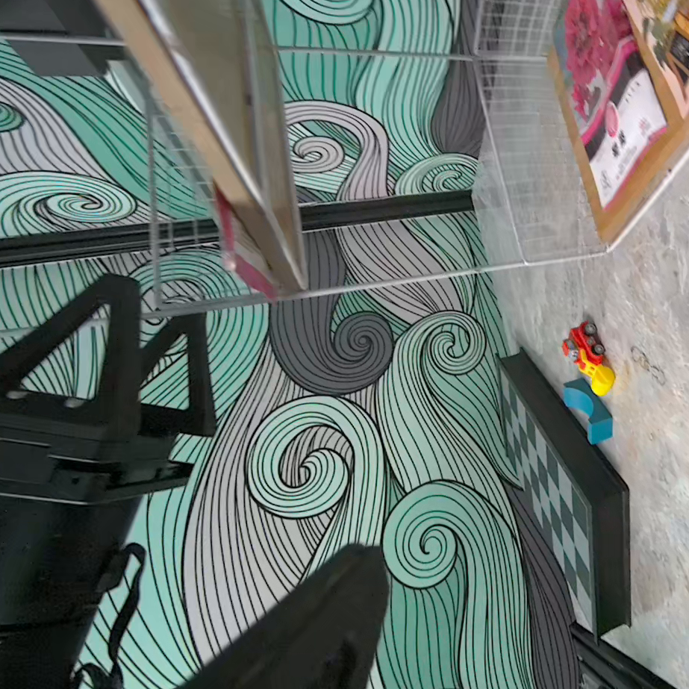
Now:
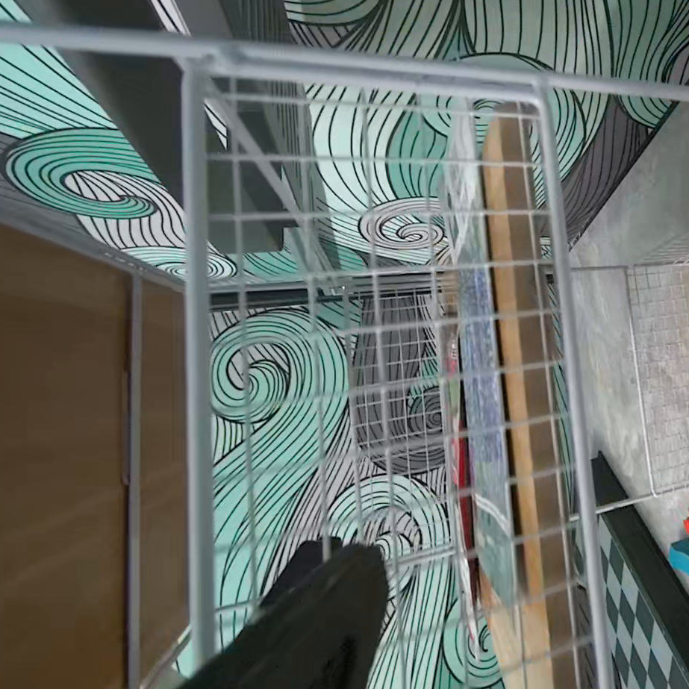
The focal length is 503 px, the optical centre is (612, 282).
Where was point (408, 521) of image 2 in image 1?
[339, 437]
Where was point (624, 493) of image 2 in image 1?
[537, 370]
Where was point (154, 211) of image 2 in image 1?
[18, 122]
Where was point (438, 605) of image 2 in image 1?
[375, 514]
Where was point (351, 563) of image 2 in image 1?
on the gripper
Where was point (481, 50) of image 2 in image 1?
out of view
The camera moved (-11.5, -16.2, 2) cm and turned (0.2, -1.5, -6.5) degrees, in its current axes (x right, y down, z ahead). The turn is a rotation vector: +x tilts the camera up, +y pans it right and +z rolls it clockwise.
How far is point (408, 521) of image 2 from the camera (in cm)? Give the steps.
Match in image 1: (339, 437)
Lens distortion: small, but non-square pixels can throw off triangulation
Depth ≈ 77.2 cm
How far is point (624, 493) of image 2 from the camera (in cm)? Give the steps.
Match in image 1: (537, 370)
Lens distortion: small, but non-square pixels can throw off triangulation
Depth ≈ 68.7 cm
